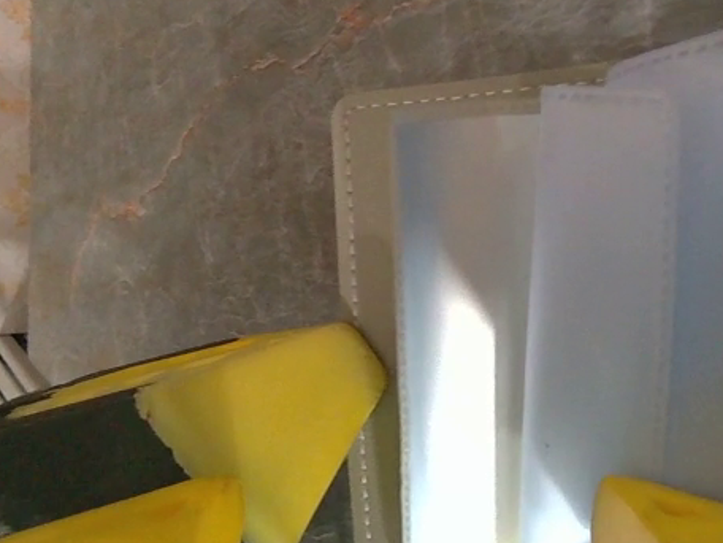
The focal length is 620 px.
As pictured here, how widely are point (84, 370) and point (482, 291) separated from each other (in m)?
0.292

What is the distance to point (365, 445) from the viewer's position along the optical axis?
0.477 ft

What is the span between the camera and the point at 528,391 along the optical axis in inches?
3.74

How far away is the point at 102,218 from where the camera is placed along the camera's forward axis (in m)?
0.313

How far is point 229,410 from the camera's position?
99 millimetres

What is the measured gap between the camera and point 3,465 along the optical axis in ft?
0.319

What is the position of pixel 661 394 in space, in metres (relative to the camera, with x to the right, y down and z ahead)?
(0.044, 0.018, 0.086)

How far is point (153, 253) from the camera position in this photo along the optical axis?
26.4 centimetres

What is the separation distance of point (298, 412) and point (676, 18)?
3.50 inches

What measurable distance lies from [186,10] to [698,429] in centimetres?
22.0

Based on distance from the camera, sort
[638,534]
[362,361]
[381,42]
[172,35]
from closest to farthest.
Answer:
1. [638,534]
2. [362,361]
3. [381,42]
4. [172,35]

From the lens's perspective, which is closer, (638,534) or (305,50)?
(638,534)

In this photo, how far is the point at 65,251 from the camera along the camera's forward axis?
36.3cm

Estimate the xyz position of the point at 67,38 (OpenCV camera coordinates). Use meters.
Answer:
(-0.157, -0.125, 0.346)

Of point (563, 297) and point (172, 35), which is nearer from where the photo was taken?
point (563, 297)

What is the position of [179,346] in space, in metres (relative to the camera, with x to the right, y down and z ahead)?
(-0.070, 0.029, 0.247)

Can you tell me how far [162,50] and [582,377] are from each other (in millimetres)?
220

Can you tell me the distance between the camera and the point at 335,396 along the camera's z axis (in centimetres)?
11.1

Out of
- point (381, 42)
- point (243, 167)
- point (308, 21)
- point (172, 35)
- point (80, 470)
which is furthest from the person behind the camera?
point (172, 35)

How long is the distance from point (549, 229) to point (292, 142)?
0.108 m

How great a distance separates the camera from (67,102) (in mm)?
350

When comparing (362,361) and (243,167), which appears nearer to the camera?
(362,361)
